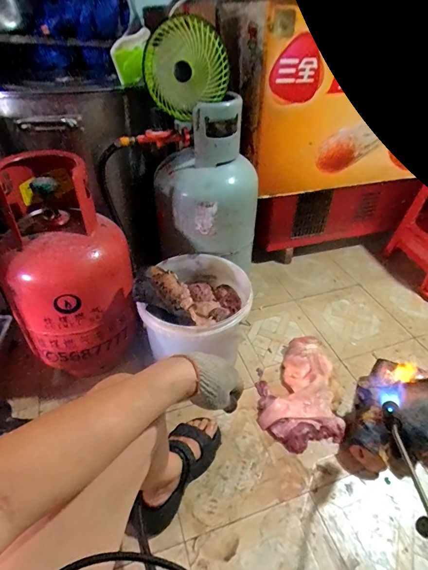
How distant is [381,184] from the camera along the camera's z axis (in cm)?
148.1

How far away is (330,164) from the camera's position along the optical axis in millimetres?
1284

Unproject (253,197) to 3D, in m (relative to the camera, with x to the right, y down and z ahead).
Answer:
(0.128, -0.281, 1.094)

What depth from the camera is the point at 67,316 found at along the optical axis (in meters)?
0.814

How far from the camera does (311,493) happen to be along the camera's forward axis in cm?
80.7

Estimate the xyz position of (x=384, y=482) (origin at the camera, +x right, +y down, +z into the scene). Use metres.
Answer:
(0.416, 0.483, 0.826)

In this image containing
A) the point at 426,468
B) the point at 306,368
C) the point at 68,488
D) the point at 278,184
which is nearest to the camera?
the point at 68,488

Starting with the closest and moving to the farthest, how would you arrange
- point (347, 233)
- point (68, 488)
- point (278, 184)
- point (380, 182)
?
point (68, 488) < point (278, 184) < point (380, 182) < point (347, 233)

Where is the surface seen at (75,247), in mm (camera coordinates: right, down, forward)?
(-325, -89, 798)

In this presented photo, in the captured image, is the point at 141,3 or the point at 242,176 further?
the point at 141,3

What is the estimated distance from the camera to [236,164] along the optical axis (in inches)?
40.59

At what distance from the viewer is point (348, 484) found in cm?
82.2

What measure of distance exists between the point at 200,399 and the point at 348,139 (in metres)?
1.184

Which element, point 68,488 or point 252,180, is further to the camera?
point 252,180

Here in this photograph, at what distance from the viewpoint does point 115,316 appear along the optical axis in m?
0.908

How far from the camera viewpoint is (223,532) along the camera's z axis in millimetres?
740

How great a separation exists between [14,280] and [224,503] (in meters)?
0.725

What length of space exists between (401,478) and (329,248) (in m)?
1.137

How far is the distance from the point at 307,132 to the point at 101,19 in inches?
50.16

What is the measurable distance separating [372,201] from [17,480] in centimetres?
161.9

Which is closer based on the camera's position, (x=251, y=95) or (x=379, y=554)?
(x=379, y=554)

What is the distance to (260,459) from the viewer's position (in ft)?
2.837

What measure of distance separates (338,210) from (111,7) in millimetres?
1440
